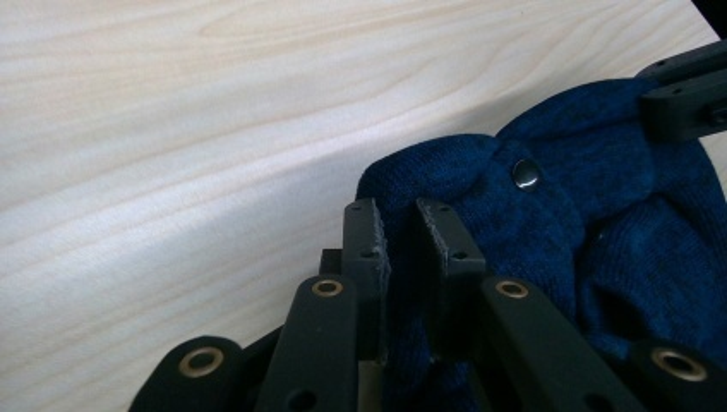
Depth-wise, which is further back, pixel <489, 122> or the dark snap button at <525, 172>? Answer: Pixel <489, 122>
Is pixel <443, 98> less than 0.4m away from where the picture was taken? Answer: Yes
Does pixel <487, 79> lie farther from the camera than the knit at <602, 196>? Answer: Yes
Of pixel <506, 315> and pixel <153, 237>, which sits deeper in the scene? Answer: Pixel <153, 237>
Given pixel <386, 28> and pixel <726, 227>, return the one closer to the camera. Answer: Pixel <726, 227>
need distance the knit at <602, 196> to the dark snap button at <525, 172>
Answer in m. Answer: 0.039m
